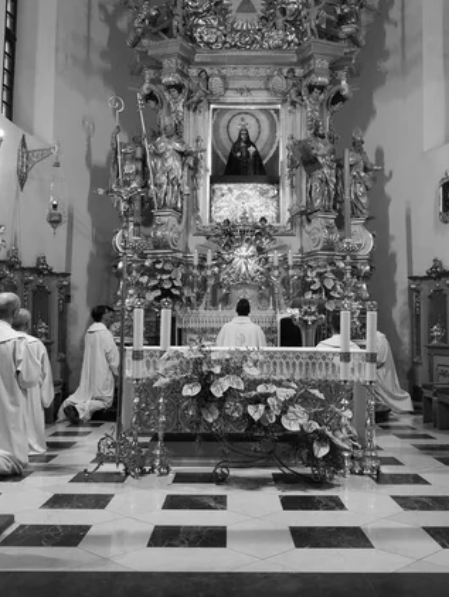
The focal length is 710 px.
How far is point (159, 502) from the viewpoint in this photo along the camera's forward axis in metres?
5.25

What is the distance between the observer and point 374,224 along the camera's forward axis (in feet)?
46.1

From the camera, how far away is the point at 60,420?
1058 cm

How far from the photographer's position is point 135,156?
41.4 ft

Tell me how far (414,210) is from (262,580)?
10954 millimetres

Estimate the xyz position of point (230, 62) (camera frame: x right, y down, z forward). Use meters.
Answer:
(0.11, -4.45, 13.27)

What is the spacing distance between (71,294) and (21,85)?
3.95m

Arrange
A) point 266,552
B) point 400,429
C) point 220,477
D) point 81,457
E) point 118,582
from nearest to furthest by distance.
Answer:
point 118,582, point 266,552, point 220,477, point 81,457, point 400,429

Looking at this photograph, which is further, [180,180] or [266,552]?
[180,180]

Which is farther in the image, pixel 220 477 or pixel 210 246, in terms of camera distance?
pixel 210 246

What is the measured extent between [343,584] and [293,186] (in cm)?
1032

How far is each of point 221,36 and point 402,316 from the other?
6.30 m

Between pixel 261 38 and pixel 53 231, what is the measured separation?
17.3 feet

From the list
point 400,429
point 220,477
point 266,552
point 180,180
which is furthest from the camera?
point 180,180

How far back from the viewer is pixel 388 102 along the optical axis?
1400 centimetres

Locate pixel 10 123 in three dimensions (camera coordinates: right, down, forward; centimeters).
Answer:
(-344, -282, 1144)

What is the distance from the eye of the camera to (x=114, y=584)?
3309mm

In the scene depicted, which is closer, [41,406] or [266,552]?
[266,552]

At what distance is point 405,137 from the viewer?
13.6 metres

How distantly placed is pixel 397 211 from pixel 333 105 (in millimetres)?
2399

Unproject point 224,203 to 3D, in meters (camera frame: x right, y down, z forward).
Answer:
(0.00, -1.76, 13.04)

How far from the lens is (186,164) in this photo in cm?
1288

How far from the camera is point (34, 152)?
1173cm
